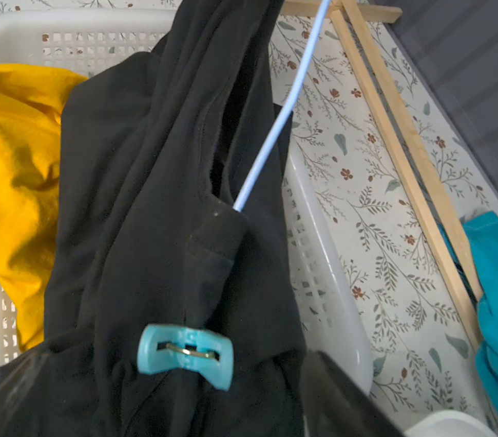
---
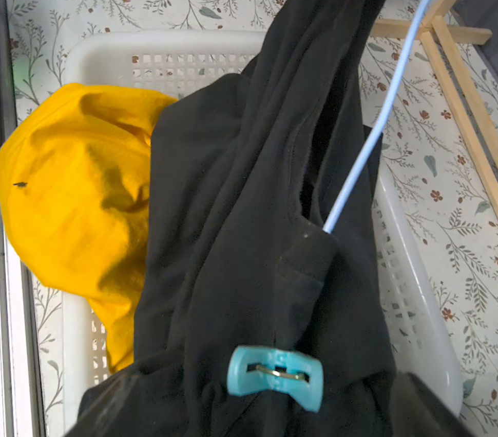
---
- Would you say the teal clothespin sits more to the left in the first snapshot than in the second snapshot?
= yes
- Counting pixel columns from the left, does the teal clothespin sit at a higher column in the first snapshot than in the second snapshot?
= no
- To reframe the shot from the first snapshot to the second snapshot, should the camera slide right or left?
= left
